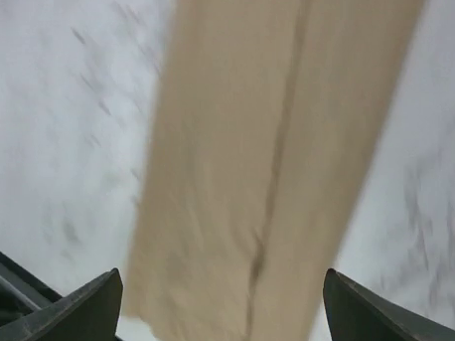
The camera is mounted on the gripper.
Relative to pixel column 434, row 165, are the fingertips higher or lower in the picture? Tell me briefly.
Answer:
The fingertips are lower in the picture.
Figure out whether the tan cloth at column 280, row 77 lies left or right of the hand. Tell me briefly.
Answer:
Should be right.
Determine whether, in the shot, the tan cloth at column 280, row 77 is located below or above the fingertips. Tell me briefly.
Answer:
In the shot, the tan cloth at column 280, row 77 is above the fingertips.
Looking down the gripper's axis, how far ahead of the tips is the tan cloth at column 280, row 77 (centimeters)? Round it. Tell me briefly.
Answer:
Something like 16 cm.
